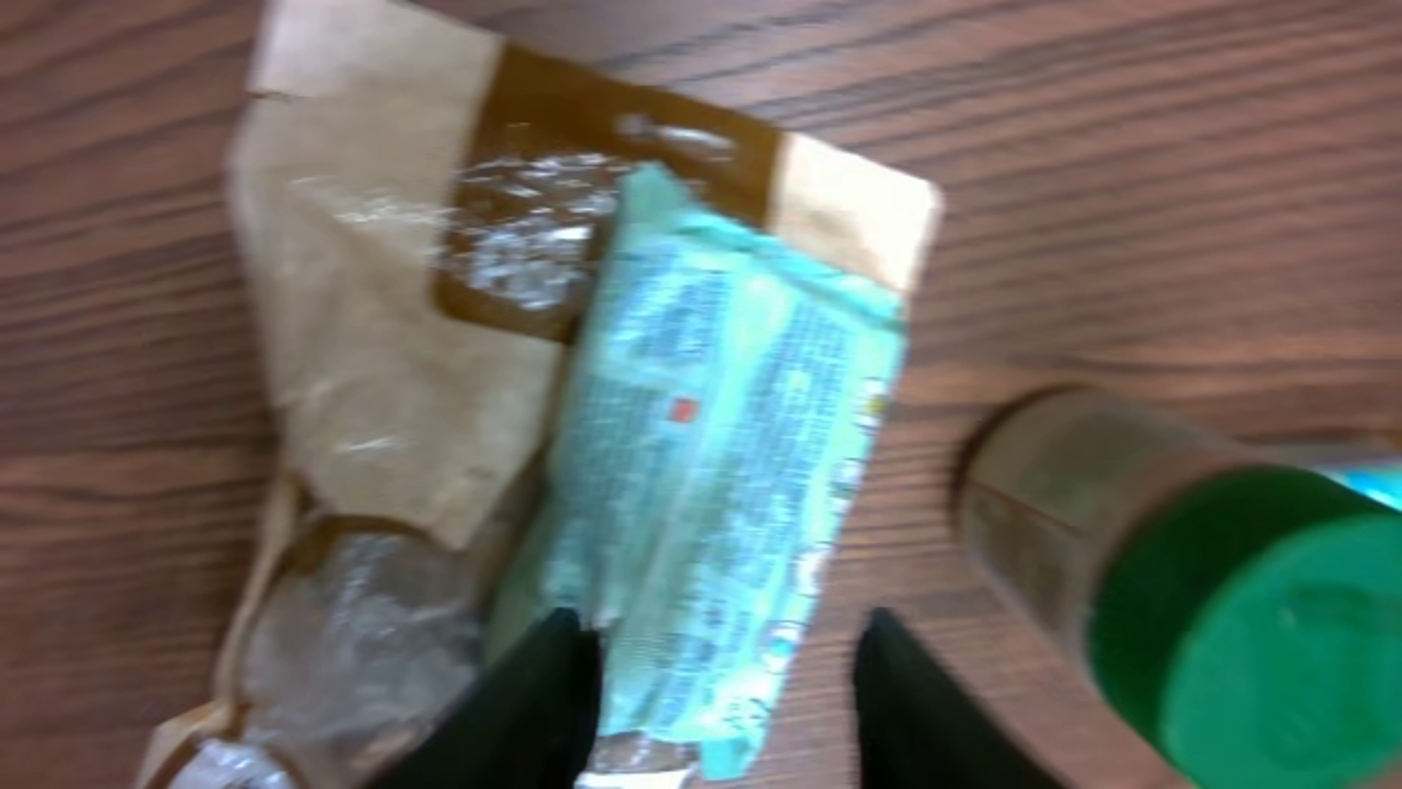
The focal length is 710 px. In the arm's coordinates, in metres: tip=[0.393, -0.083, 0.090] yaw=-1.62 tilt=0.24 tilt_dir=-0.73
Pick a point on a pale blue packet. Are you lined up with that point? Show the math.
Pale blue packet: pixel (741, 342)
Going straight down, the gripper lands at: (659, 491)
Gap right in the picture ~ 0.017 m
Gap up in the picture ~ 0.029 m
Picture right, in the arm's axes = (cos(yaw), sin(yaw)) = (cos(-1.62), sin(-1.62)) = (-0.049, -0.999)
Picture up, in the arm's axes = (-sin(yaw), cos(yaw)) = (0.999, -0.049)
Move = gap right * picture right + gap up * picture up = 0.017 * (-0.049, -0.999) + 0.029 * (0.999, -0.049) = (0.028, -0.018) m
Target = tip + move = (0.393, -0.083) + (0.028, -0.018) = (0.421, -0.101) m
Length of the move = sqrt(0.028**2 + (-0.018)**2) = 0.033 m
Lined up (within 0.02 m)? 0.033 >= 0.02, so no
